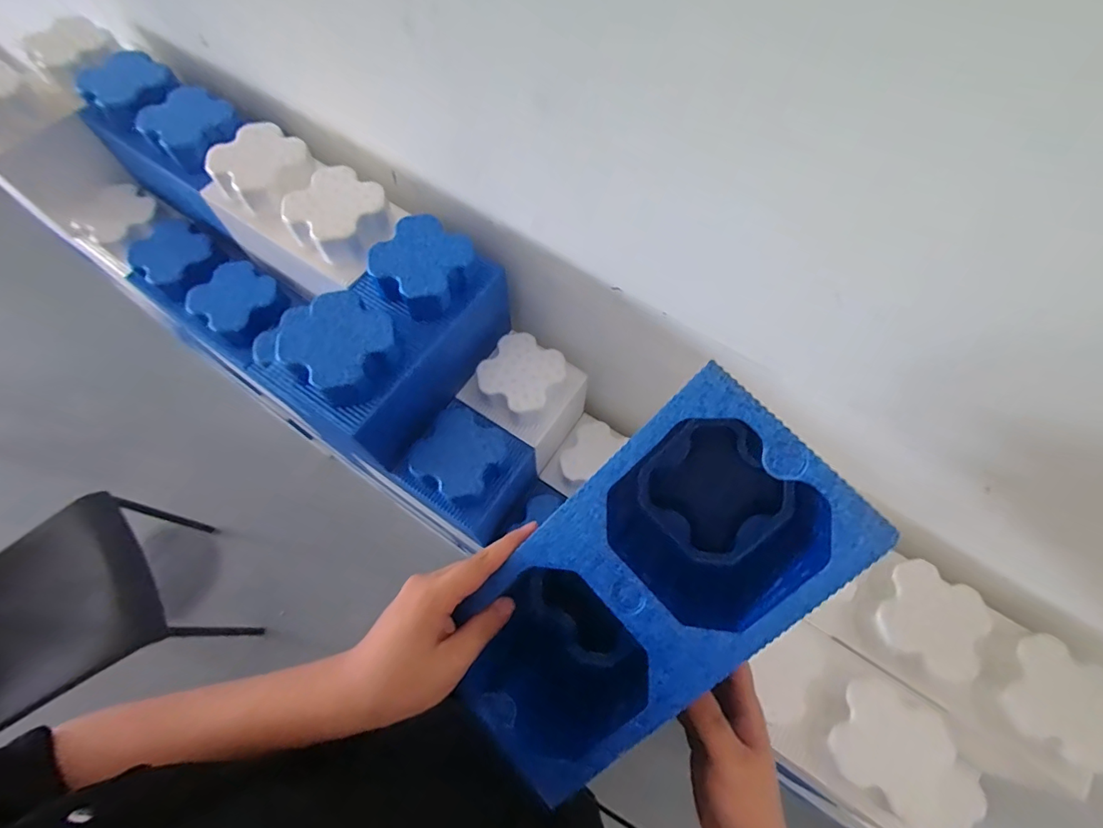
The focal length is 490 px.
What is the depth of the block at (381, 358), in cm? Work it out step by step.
Opposite edges: (464, 236), (307, 421)
Real size: about 33.6 cm
Size in pixels = sqrt((464 - 307)^2 + (421 - 236)^2) = 243 px
Distance from the camera = focal length * real size / size in pixels = 490 * 33.6 / 243 = 67.8 cm
